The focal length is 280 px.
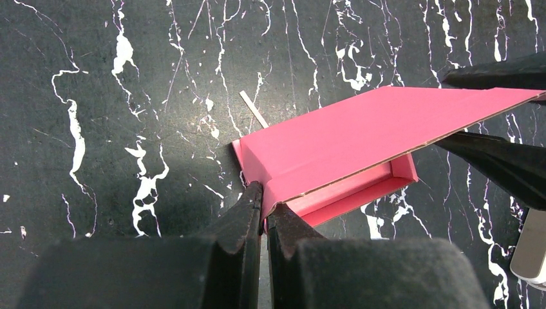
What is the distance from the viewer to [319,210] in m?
0.223

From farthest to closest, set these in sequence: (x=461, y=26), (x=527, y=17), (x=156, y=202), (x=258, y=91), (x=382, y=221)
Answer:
1. (x=527, y=17)
2. (x=461, y=26)
3. (x=382, y=221)
4. (x=258, y=91)
5. (x=156, y=202)

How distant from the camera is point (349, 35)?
9.71 inches

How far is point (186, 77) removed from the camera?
20.6 cm

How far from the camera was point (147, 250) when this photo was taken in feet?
0.107

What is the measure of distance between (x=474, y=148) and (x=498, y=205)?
196mm

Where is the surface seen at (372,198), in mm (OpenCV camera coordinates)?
(82, 33, 219)

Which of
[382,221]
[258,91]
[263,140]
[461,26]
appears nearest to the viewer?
[263,140]

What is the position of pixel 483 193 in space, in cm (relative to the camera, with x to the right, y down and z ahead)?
(22.9, 3.9, 29.3)

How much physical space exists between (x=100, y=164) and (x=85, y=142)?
1.7 centimetres

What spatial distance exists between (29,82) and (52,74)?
0.014 metres

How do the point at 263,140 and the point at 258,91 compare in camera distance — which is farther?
the point at 258,91

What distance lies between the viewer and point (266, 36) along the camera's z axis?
0.736ft

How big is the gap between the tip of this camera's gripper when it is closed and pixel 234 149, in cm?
7.4

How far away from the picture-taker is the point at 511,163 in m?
0.157

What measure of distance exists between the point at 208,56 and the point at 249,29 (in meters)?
0.041

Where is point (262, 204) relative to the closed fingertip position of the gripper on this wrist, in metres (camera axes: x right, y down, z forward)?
(0.000, 0.003, -0.029)

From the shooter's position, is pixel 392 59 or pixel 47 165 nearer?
pixel 47 165

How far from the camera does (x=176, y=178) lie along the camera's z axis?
20.4 cm

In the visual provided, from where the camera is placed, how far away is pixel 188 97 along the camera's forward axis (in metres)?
0.207

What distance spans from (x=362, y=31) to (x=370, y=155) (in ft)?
0.602

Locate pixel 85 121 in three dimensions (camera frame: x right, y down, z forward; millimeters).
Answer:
(-124, -24, 187)

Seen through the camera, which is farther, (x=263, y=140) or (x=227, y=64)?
(x=227, y=64)

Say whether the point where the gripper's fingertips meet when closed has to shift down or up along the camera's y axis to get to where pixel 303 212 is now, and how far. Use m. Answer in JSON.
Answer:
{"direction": "down", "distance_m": 0.026}

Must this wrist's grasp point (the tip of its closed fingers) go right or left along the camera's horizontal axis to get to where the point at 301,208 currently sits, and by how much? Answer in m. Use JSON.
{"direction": "right", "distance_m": 0.028}

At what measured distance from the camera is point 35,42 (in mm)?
179

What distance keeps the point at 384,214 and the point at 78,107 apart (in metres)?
0.260
